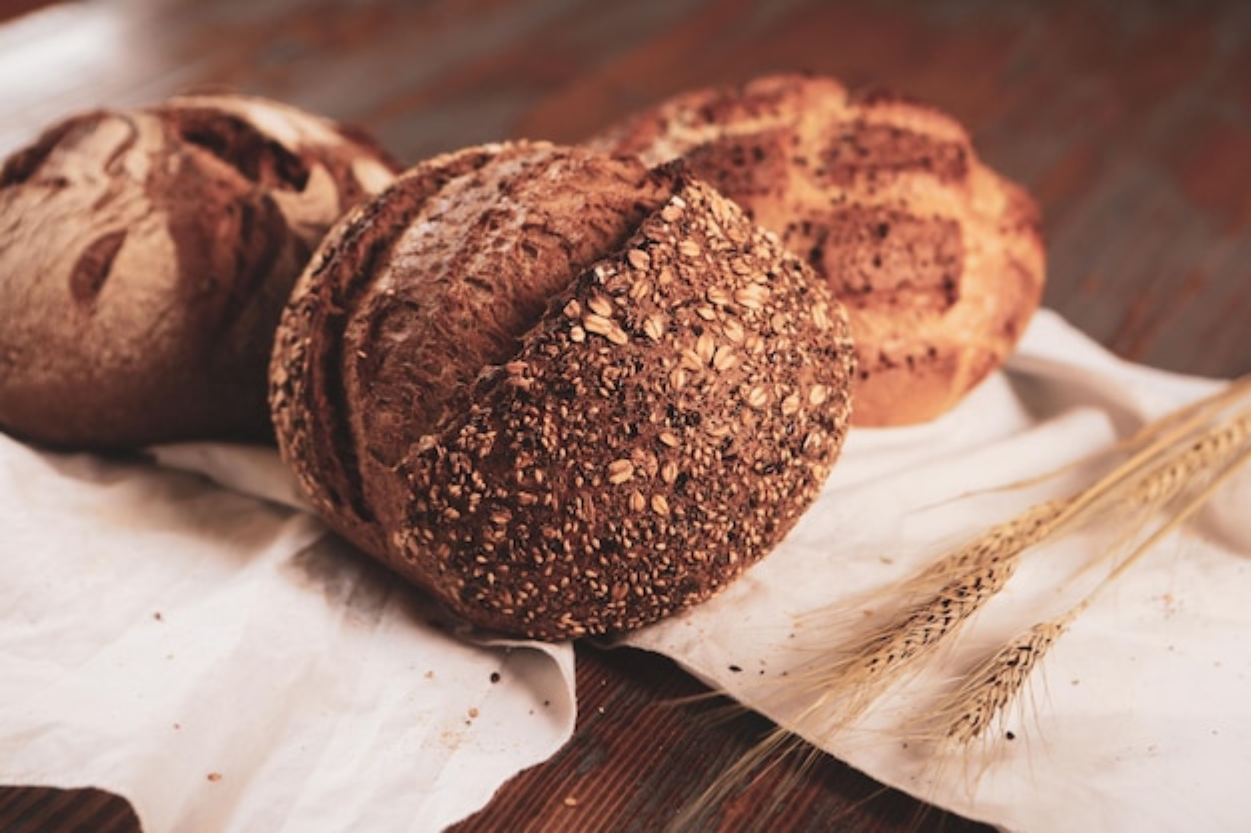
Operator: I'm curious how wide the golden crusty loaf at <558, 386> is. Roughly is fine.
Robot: Around 20 cm across.
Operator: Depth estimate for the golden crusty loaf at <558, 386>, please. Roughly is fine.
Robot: Roughly 67 cm from the viewpoint.
